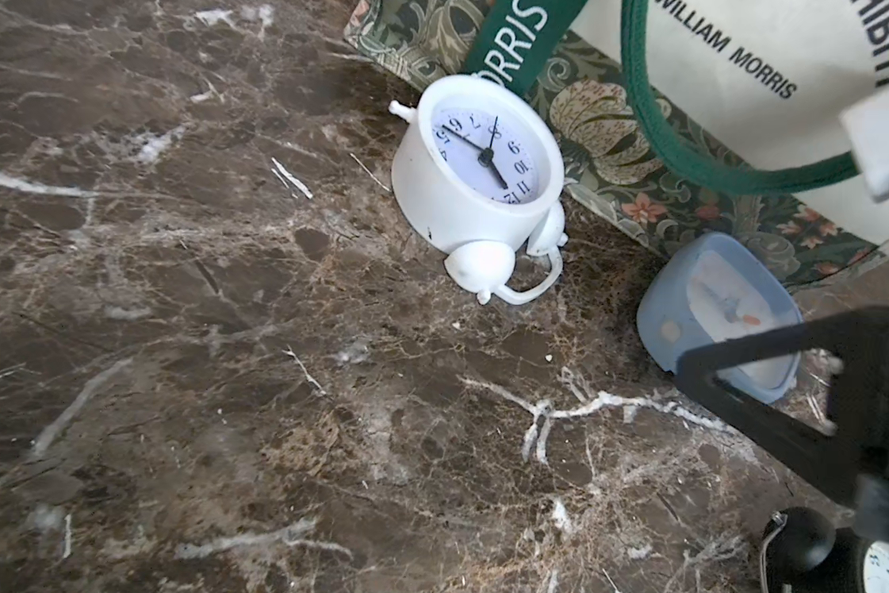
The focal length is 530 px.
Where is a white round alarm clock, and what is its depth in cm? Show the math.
Pixel: (480, 156)
Endpoints: (474, 76), (482, 302)
Size in the image = sqrt((482 - 474)^2 + (302 - 76)^2) = 226 px
Real size: about 11.6 cm
Depth = focal length * real size / size in the image = 530 * 11.6 / 226 = 27.2 cm
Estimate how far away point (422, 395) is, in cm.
24.7
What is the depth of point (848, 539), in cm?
27.1
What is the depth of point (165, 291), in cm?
21.6
